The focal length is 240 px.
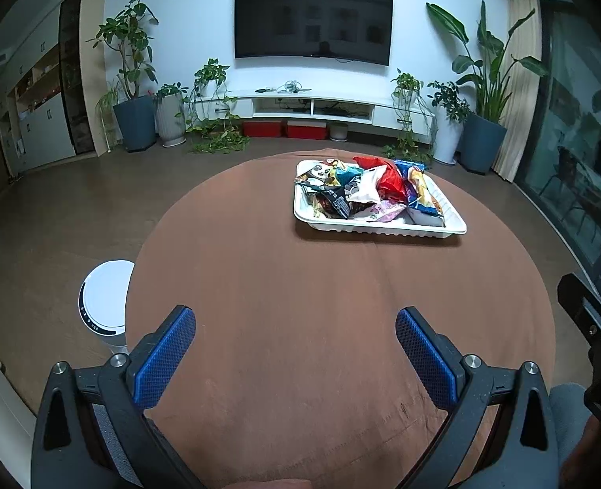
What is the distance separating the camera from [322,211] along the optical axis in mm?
376

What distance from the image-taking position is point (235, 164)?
1586mm

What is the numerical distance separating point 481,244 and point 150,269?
53.7 centimetres

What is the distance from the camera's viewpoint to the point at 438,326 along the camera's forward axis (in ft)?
0.80

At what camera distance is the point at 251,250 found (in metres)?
0.33

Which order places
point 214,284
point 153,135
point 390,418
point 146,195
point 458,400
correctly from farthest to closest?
point 153,135
point 146,195
point 214,284
point 390,418
point 458,400

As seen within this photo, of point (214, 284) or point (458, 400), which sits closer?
point (458, 400)

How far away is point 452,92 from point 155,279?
90.83 inches

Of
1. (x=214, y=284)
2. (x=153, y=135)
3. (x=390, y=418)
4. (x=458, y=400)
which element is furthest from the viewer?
(x=153, y=135)

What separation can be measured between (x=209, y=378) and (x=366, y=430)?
0.505ft

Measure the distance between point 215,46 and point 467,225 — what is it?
7.413 ft

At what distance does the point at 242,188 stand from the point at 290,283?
0.808ft

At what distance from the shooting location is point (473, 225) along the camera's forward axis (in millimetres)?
386

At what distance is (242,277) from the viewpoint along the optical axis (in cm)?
29.6

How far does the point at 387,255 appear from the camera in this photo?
33.0cm

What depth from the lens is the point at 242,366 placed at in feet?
0.70

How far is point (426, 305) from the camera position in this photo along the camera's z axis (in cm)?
26.5

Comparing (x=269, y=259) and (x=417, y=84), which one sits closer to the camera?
(x=269, y=259)

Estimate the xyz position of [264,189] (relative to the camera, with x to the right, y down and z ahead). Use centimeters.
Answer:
(-6.8, -10.3, 45.2)

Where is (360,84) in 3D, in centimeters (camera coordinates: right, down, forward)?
(53.4, -138.4, 175.1)

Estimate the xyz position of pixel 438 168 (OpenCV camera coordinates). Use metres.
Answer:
(1.151, -0.624, 1.732)

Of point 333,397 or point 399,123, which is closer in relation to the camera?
point 333,397

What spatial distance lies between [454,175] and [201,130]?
2172 millimetres
